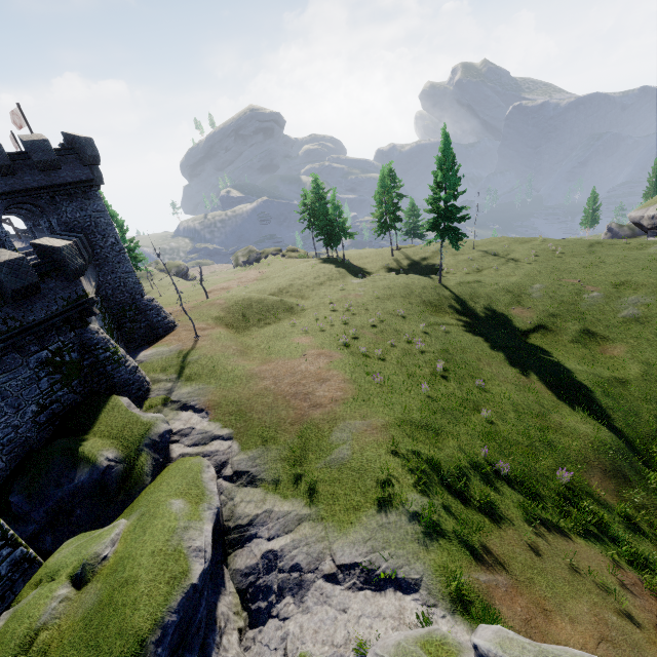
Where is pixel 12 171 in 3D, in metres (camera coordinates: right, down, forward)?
(-20.40, -10.12, 21.23)

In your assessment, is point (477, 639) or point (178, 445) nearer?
point (477, 639)

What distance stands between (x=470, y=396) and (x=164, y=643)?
18.5 m

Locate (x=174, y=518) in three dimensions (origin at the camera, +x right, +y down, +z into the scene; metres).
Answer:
(-5.50, 6.78, 11.69)

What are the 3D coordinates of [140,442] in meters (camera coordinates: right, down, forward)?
(-9.40, 5.71, 16.39)

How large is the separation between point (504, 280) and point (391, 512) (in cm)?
3282

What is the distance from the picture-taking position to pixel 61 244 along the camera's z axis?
17297 millimetres

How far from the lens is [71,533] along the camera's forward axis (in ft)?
47.8

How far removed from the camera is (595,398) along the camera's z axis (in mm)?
21375

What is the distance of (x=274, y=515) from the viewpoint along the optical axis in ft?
44.6

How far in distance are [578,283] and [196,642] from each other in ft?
131

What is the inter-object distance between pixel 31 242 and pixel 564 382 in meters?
33.0

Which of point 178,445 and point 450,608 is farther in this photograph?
point 178,445

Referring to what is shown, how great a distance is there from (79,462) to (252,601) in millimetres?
9942

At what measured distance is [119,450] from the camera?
16.0 metres

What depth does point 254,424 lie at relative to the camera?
59.4 ft

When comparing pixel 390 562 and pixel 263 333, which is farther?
pixel 263 333

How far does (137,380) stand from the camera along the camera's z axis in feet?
67.7

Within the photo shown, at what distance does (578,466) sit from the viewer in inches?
662

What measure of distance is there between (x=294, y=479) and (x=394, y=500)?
5.05 meters

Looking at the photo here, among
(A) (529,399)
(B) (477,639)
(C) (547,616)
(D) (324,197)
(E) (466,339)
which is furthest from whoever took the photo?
(D) (324,197)

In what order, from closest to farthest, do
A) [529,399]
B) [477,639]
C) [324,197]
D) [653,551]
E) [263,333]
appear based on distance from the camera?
[477,639] < [653,551] < [529,399] < [263,333] < [324,197]

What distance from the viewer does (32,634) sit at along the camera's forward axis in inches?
344
